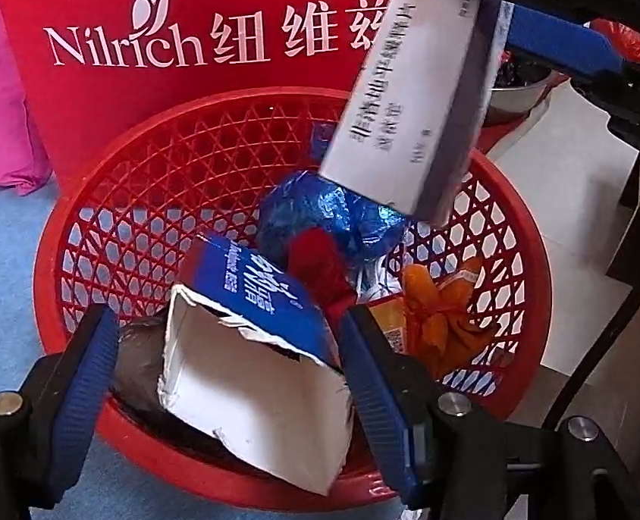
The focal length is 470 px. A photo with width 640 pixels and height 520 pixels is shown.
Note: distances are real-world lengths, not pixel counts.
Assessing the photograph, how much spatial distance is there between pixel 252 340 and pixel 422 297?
137mm

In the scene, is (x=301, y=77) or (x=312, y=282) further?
(x=301, y=77)

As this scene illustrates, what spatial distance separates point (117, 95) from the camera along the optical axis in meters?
0.298

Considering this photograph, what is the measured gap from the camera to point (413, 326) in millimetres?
232

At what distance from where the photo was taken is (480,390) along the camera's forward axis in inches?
7.91

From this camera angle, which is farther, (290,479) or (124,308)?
(124,308)

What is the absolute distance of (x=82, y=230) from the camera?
209mm

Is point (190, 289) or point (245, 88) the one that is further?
point (245, 88)

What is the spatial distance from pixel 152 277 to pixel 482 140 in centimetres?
113.2

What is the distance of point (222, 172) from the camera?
11.65 inches

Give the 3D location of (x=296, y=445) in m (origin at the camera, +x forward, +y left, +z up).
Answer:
(0.126, 0.005, -0.053)

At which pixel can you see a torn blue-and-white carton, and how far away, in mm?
[262, 364], 130 mm

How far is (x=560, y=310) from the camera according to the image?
0.829 m

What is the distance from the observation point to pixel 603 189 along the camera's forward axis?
1083mm

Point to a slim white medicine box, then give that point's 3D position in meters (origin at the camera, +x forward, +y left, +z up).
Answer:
[420,69], at (0.137, -0.034, 0.058)

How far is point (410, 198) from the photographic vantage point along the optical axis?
5.60 inches

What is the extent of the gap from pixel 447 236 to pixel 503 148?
107.0cm

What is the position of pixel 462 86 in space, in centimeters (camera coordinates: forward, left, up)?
(13.2, -4.6, 5.1)

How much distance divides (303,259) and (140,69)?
0.599ft
